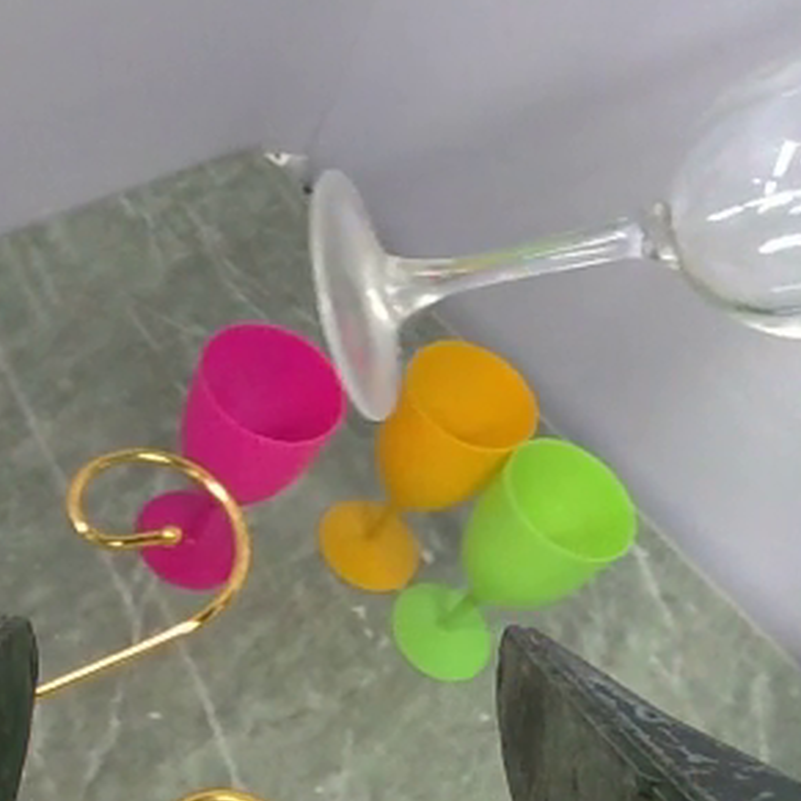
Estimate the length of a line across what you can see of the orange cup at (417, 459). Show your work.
Physical span ≈ 18.2 cm
Opposite edges: (330, 564), (502, 360)
Span in the image = √((502 − 330)² + (564 − 360)²) = 267 px
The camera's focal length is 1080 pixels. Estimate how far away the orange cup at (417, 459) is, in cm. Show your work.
Distance from the camera = focal length × physical span / span in the image = 1080 × 18.2 / 267 = 73.6 cm
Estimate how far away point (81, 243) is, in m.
0.825
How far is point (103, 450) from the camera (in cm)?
72.6
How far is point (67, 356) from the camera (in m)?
0.759
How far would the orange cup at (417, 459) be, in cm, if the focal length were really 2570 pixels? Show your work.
Distance from the camera = focal length × physical span / span in the image = 2570 × 18.2 / 267 = 175.2 cm
